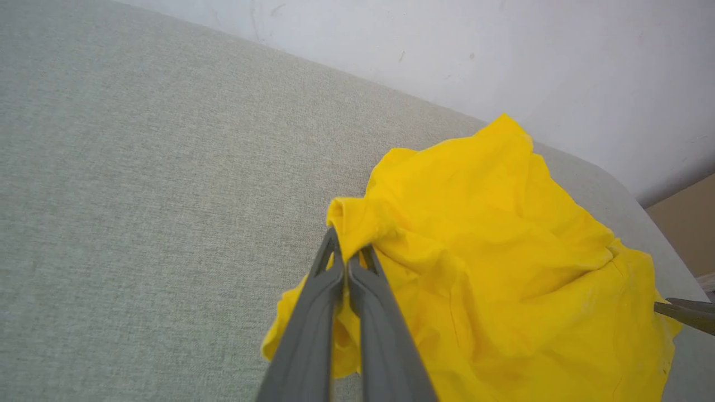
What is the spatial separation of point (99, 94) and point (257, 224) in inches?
6.60

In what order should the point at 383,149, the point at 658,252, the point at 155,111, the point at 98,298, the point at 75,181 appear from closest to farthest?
the point at 98,298 → the point at 75,181 → the point at 155,111 → the point at 383,149 → the point at 658,252

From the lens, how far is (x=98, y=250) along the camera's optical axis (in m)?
0.145

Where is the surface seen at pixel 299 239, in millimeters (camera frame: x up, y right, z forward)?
(-32, -38, 188)

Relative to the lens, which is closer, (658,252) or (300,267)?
(300,267)

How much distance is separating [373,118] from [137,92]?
0.714 ft

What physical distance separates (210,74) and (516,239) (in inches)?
12.39

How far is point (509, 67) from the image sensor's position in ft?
1.726

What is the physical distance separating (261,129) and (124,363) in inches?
7.03

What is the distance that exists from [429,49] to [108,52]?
18.20 inches

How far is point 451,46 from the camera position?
494mm

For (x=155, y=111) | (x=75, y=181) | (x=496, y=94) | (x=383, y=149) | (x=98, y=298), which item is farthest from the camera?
(x=496, y=94)

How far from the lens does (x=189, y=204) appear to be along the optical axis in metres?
0.177

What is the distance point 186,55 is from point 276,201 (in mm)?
197

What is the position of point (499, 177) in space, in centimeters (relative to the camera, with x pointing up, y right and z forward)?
(1.4, 13.3, 25.3)

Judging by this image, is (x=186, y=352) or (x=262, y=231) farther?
(x=262, y=231)

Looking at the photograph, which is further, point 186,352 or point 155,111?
point 155,111

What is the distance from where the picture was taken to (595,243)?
258mm

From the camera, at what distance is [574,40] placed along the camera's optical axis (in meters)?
0.488

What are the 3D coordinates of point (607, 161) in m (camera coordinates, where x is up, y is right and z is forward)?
(0.085, 0.675, 0.714)

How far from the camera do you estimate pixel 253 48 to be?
32.0 centimetres

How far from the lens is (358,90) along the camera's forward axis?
0.339 meters

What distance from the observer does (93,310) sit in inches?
5.17
